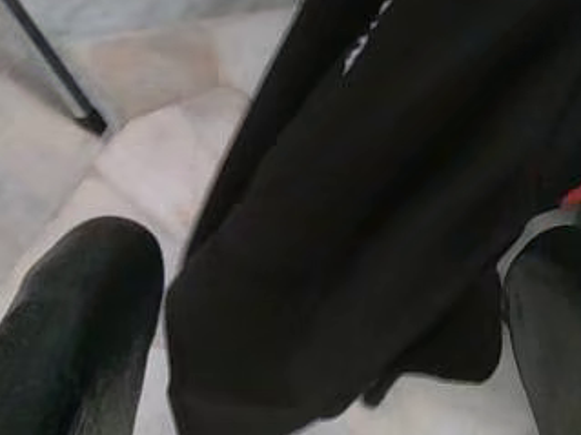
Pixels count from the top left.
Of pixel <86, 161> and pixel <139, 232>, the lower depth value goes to pixel <139, 232>.
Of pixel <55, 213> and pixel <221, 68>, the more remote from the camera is pixel <221, 68>.
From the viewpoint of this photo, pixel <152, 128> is 92.6 centimetres away.
